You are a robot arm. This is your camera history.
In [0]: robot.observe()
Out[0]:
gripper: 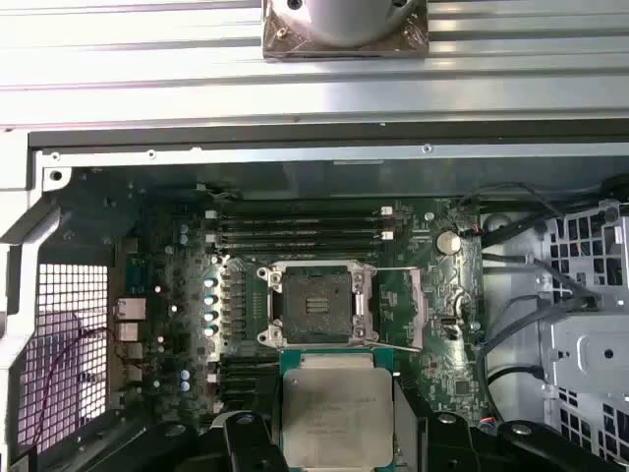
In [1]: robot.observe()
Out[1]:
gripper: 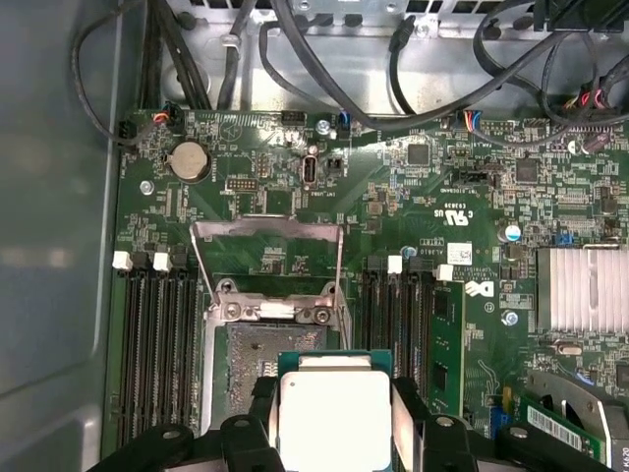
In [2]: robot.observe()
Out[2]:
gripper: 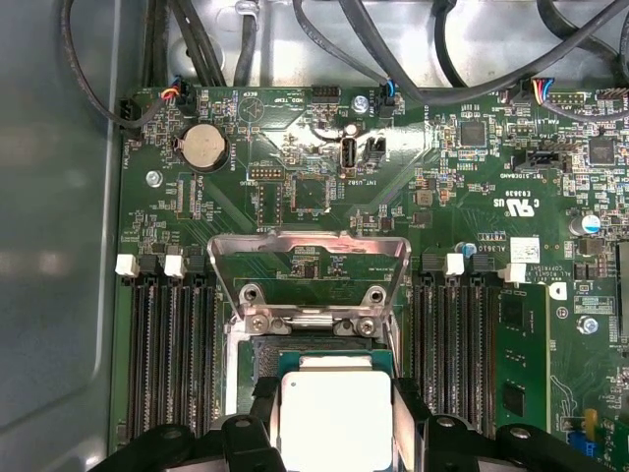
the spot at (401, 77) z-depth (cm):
15.2
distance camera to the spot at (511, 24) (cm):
19.5
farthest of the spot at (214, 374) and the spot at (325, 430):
spot at (214, 374)
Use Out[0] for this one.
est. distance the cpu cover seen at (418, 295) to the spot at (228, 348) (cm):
16.8
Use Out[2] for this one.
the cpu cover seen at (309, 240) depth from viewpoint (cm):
17.4
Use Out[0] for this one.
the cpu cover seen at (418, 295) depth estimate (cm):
33.2
